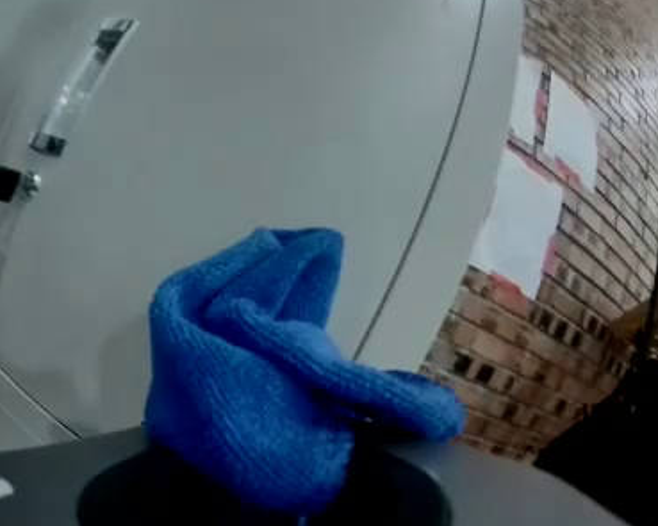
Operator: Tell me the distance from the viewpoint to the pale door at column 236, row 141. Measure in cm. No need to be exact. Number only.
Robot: 12
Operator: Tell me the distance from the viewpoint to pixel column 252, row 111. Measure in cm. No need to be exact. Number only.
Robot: 12
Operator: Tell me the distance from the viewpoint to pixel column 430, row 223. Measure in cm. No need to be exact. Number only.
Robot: 13
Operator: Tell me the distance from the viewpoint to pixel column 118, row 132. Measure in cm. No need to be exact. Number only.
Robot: 11
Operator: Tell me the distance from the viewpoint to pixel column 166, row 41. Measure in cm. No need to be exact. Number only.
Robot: 11
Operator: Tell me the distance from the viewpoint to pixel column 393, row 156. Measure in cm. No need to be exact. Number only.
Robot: 13
